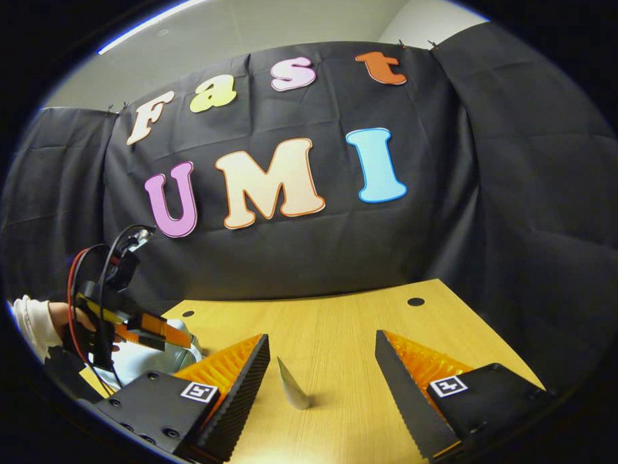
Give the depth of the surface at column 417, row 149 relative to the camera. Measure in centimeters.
66.9 cm
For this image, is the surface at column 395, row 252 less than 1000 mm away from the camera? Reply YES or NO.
YES
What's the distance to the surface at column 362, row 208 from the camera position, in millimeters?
716 mm
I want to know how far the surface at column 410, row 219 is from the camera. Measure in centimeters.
69.7 cm
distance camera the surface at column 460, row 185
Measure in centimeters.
64.9 cm
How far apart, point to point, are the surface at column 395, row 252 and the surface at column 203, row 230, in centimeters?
73.9 cm
